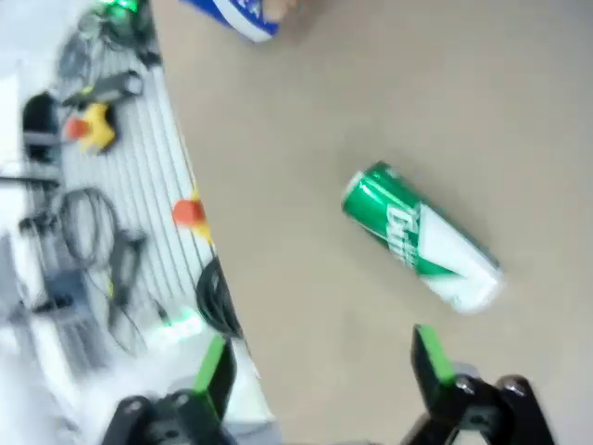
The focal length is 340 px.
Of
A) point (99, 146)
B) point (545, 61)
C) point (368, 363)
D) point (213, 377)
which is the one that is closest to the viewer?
point (213, 377)

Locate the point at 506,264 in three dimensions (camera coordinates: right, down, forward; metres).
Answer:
(0.175, 0.025, 0.234)

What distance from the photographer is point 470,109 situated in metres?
0.23

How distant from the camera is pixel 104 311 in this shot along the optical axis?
0.70 m

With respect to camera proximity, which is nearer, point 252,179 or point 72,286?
point 252,179

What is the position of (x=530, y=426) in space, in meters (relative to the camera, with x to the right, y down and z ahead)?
(0.065, 0.052, 0.063)

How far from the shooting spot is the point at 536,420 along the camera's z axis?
63mm

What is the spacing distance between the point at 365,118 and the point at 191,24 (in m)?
0.27

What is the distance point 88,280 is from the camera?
70.2 centimetres

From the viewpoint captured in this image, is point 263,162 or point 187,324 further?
point 187,324

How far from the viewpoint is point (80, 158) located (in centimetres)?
67.5

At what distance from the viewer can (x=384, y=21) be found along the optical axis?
25.6 cm

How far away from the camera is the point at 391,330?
28.5 centimetres

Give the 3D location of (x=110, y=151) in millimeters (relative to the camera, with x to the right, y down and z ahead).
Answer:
(-350, -160, 586)

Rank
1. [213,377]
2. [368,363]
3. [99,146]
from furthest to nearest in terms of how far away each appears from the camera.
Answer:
[99,146]
[368,363]
[213,377]

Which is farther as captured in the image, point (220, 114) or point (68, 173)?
point (68, 173)

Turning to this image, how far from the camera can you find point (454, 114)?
24.1cm

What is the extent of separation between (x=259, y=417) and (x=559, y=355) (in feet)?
1.32

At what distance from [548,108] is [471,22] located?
98 millimetres

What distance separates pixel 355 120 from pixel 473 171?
11.2 centimetres

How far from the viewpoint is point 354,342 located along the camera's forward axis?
304mm

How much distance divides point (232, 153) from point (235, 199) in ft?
0.17

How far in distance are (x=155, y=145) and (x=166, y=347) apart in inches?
15.15
